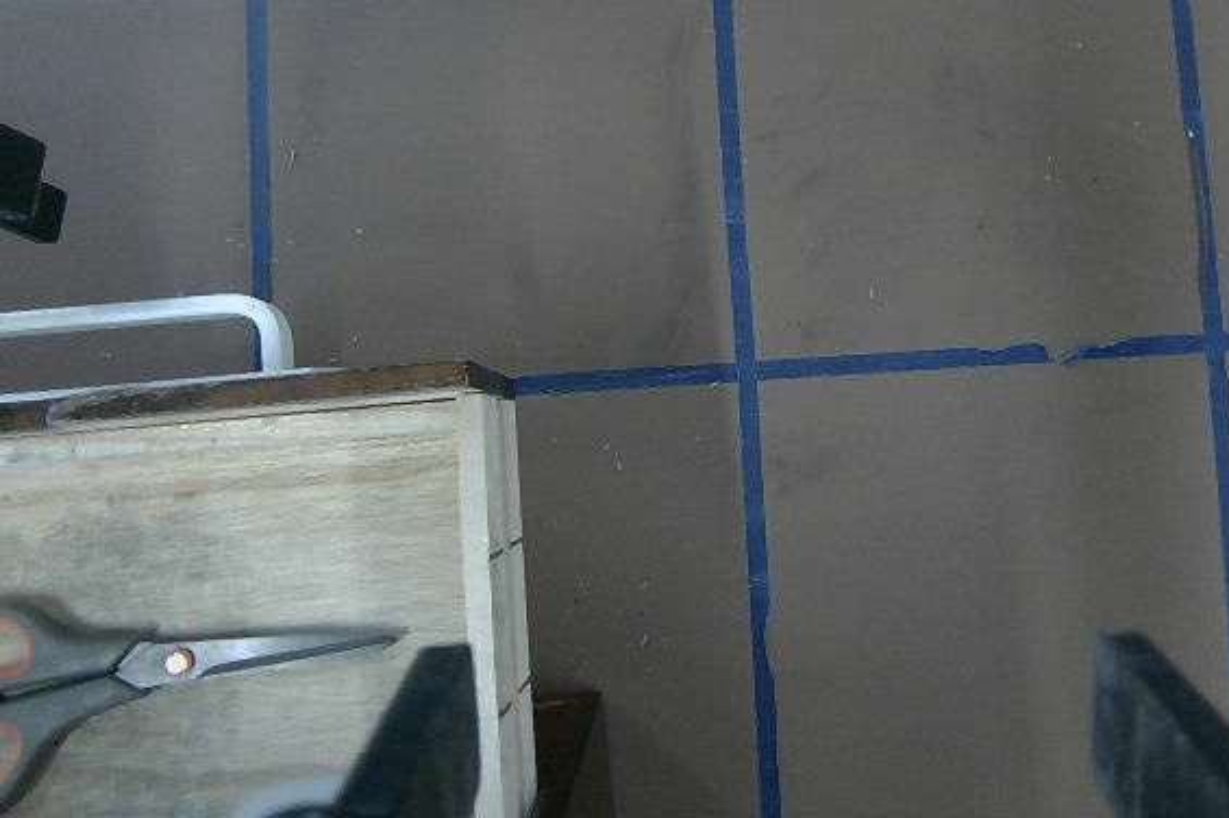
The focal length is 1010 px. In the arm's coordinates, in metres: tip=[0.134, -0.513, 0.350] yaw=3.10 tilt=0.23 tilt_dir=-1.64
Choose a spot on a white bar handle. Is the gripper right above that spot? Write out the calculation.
White bar handle: pixel (229, 305)
Going straight down, the gripper lands at: (730, 499)
Error right in the image: about -0.184 m
Error up in the image: about 0.084 m
Image right, in the arm's axes = (cos(yaw), sin(yaw)) = (cos(3.10), sin(3.10)) = (-0.999, 0.042)
Image up, in the arm's axes = (-sin(yaw), cos(yaw)) = (-0.042, -0.999)
Move = error right * image right + error up * image up = -0.184 * (-0.999, 0.042) + 0.084 * (-0.042, -0.999) = (0.180, -0.092) m
Target = tip + move = (0.134, -0.513) + (0.180, -0.092) = (0.314, -0.605) m
Distance to move = sqrt(0.180^2 + (-0.092)^2) = 0.202 m
Lined up (within 0.02 m)? 0.202 >= 0.02, so no
